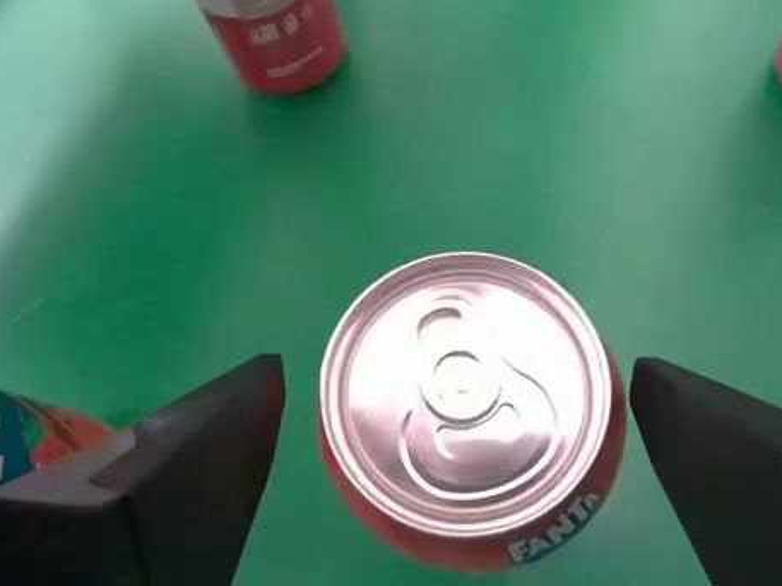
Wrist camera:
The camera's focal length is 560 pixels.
depth from camera for the red Fanta can at (468, 408) approx. 3.9in
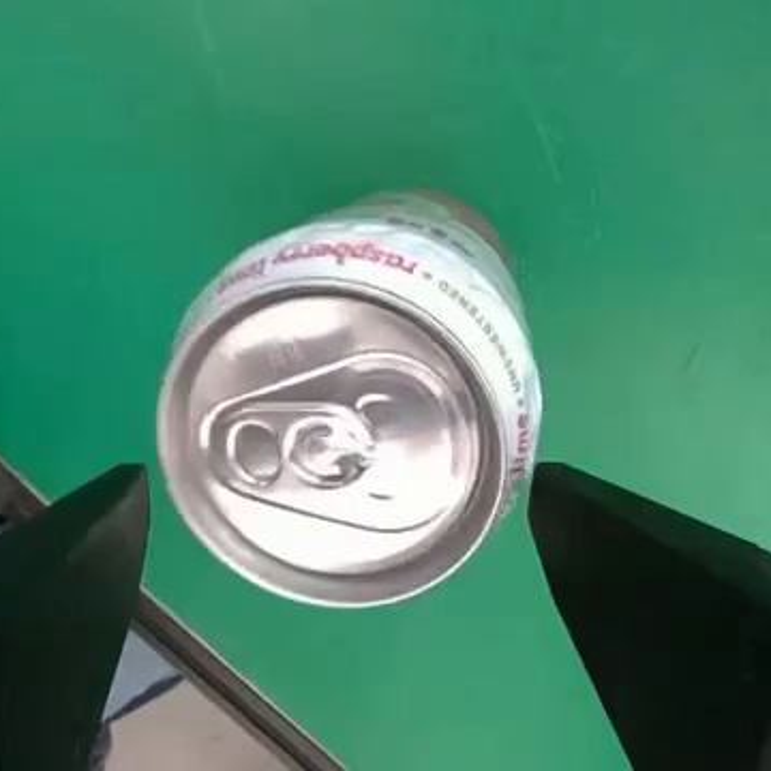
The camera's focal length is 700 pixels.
depth from camera for the silver-and-red beverage can at (348, 418) approx. 4.3in
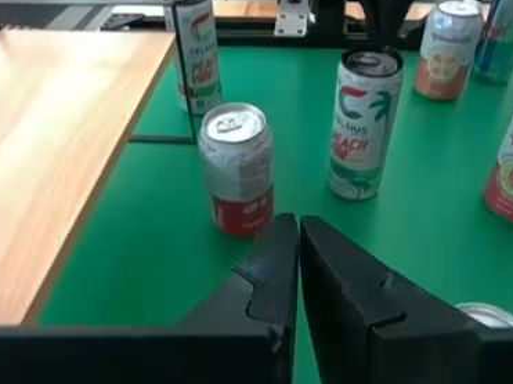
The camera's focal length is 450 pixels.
depth from camera for the tall white can approx. 15.7in
